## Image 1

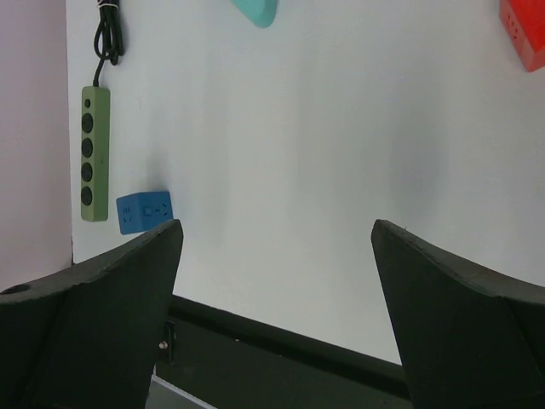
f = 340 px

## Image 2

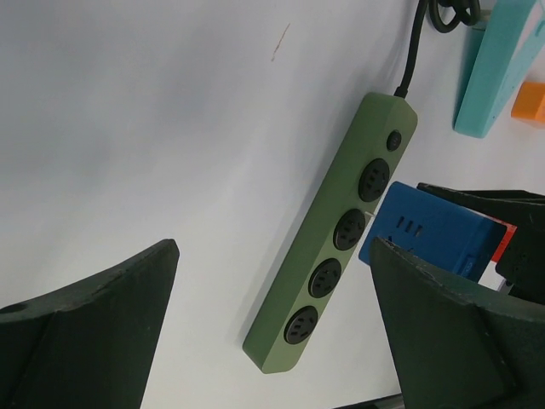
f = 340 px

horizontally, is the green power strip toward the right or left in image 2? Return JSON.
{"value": "right"}
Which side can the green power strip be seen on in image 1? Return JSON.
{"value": "left"}
